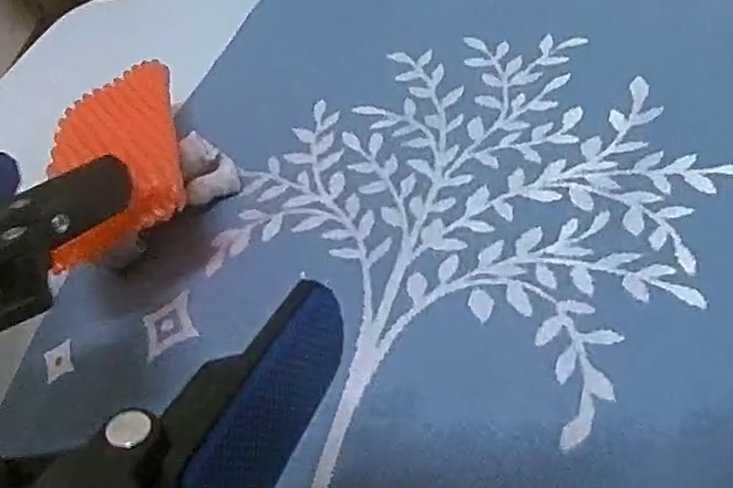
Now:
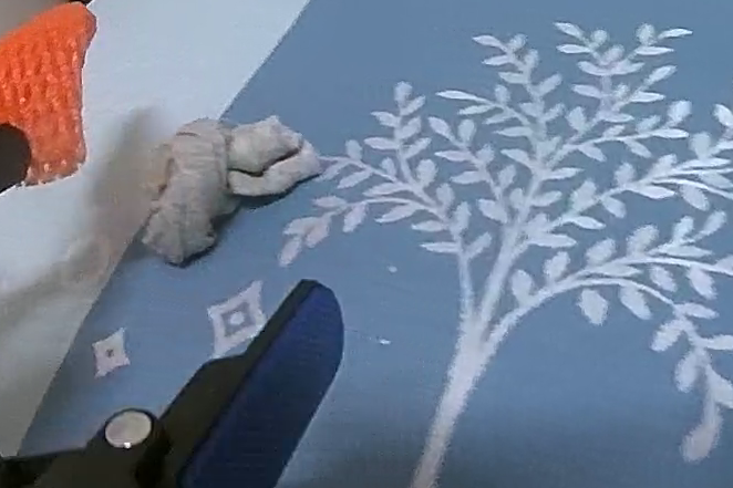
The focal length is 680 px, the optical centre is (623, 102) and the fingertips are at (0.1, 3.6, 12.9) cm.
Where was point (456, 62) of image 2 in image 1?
[371, 79]
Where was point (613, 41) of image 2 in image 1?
[515, 53]
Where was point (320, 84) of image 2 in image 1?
[249, 104]
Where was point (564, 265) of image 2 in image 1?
[455, 267]
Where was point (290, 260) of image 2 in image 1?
[215, 270]
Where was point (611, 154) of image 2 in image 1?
[505, 160]
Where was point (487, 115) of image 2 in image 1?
[395, 128]
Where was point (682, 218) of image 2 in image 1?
[569, 220]
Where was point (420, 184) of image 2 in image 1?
[331, 195]
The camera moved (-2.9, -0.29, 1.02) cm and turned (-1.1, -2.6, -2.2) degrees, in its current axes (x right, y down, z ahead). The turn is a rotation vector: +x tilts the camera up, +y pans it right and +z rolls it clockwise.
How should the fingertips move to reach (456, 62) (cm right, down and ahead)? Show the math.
Same point in image 1: (371, 79)
Lens distortion: too large to triangulate
Depth: about 29.4 cm
Right of the camera: about -7.4 cm
Down from the camera: about -1.7 cm
Offset = (right, down, depth) - fingertips = (-7.4, -1.7, 29.4) - (0.1, 3.6, 12.9) = (-7.5, -5.3, 16.5) cm
Between the fingers? no
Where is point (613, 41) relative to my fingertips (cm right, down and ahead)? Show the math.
Same point in image 1: (515, 53)
Lens distortion: small
With the camera's turn undone = (515, 53) rotated by (1.1, 2.6, 2.2) degrees = (548, 37)
Disparity in x = 548 - 613 = -65 px
Pixels from centre = 548 - 623 = -75 px
Depth = (focal length * move right - pixels from centre * move ahead) / disparity = (680 * (-2.9) - (-75) * 1.02) / (-65) = (-1972 - (-76.5)) / (-65) = -1895.5 / (-65) = 29.2 cm
Right of the camera = (x - centre x) * depth / focal length = (613 - 623) * 29.2 / 680 = -0.4 cm
Down from the camera = (y - centre y) * depth / focal length = (41 - 102) * 29.2 / 680 = -2.6 cm
Offset = (right, down, depth) - fingertips = (-0.4, -2.6, 29.2) - (0.1, 3.6, 12.9) = (-0.5, -6.2, 16.3) cm
Between the fingers? no
